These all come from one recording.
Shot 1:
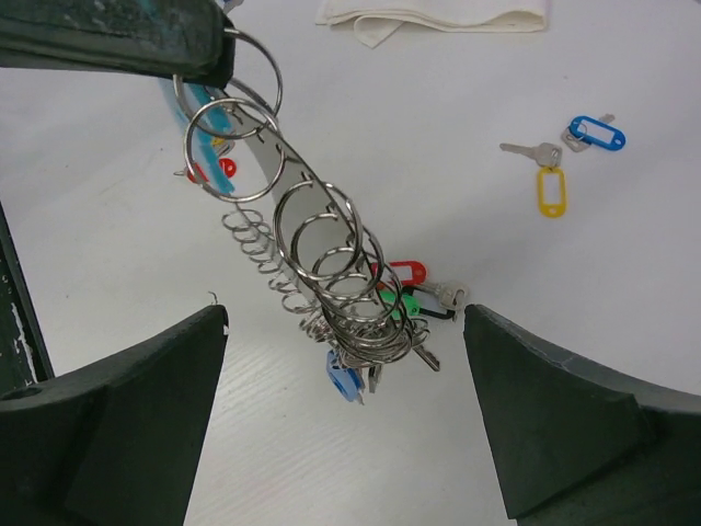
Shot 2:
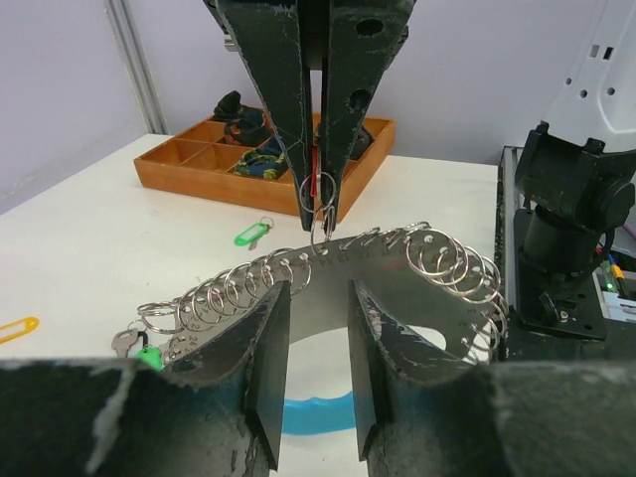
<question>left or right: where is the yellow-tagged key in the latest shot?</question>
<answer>Left</answer>
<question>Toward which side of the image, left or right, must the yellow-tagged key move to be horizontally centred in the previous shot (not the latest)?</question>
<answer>Left</answer>
